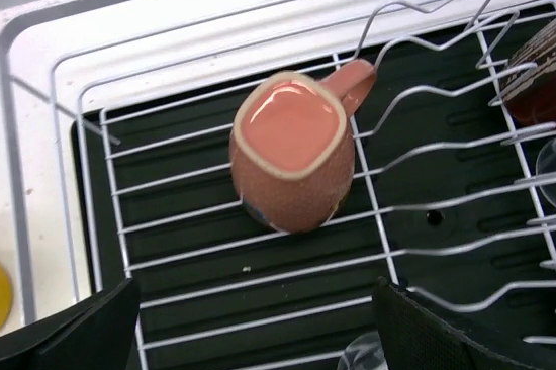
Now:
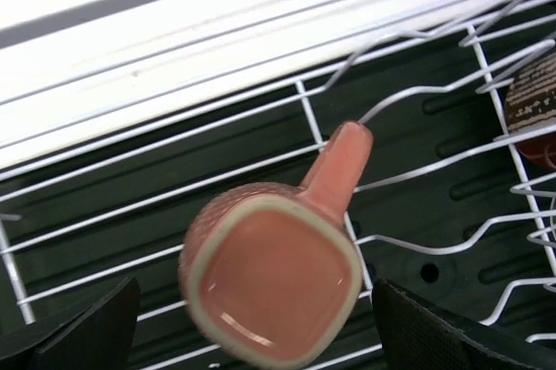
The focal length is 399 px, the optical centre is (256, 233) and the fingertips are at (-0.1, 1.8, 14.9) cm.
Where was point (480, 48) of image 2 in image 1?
[482, 34]
